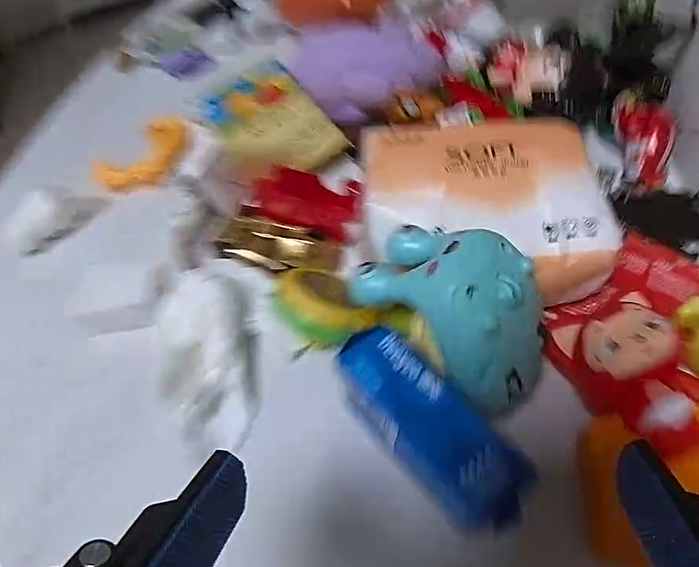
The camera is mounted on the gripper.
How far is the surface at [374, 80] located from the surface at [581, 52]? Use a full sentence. The actual distance between the surface at [374, 80] and the surface at [581, 52] is close to 14.0 centimeters.
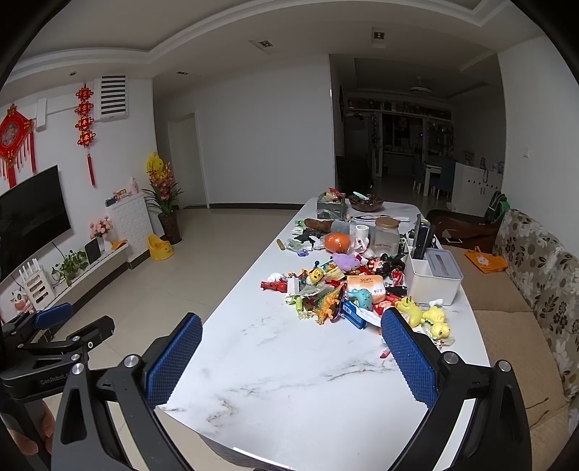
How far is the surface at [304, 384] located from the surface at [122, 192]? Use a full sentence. The actual distance between the surface at [304, 384] and the surface at [122, 192] is close to 284.9 centimeters.
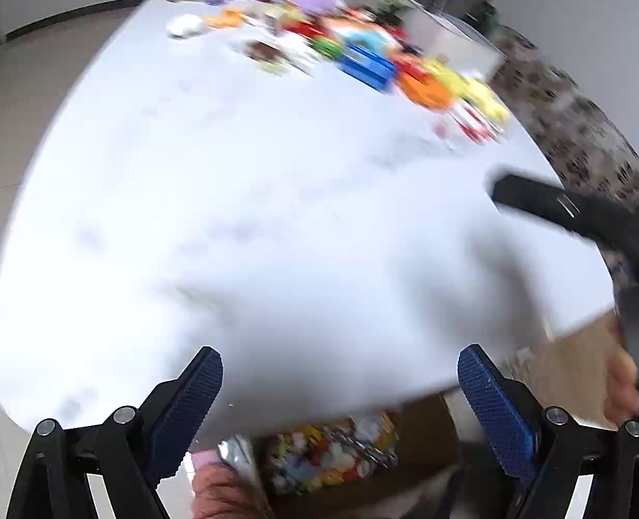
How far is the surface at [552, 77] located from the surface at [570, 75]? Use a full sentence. The actual distance between the surface at [552, 77] and the surface at [570, 75] is close to 14.6 centimeters.
